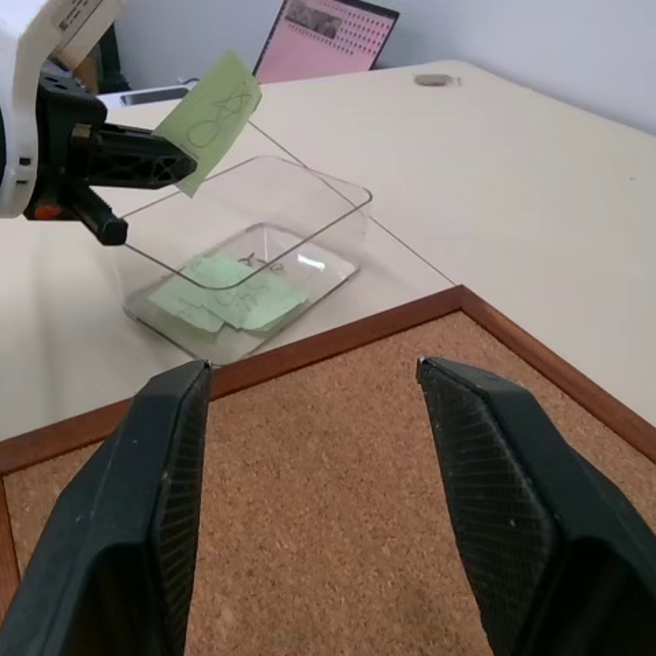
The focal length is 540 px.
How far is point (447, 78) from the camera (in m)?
0.717
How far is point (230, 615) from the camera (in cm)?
18.4
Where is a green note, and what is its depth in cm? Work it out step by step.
Position in the image: (211, 122)
Opposite edges: (182, 99), (233, 142)
Size in the image = √((233 - 182)² + (142 - 99)²) = 67 px
True size ≈ 3.6 cm
Depth = focal length · true size / size in the image = 540 · 3.6 / 67 = 29.0 cm
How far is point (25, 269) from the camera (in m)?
0.360
